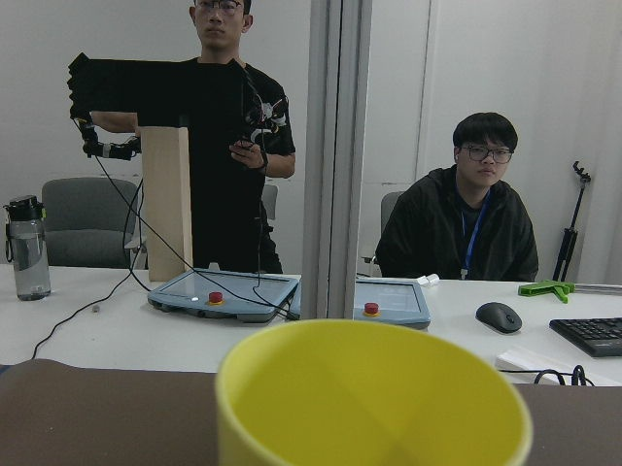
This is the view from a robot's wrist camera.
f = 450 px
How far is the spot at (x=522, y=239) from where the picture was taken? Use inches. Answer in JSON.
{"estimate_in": 63.2}
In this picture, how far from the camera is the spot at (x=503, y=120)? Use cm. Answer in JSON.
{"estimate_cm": 143.1}
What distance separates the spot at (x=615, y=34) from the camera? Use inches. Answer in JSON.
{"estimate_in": 82.2}
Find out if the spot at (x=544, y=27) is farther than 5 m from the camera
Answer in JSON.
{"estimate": false}
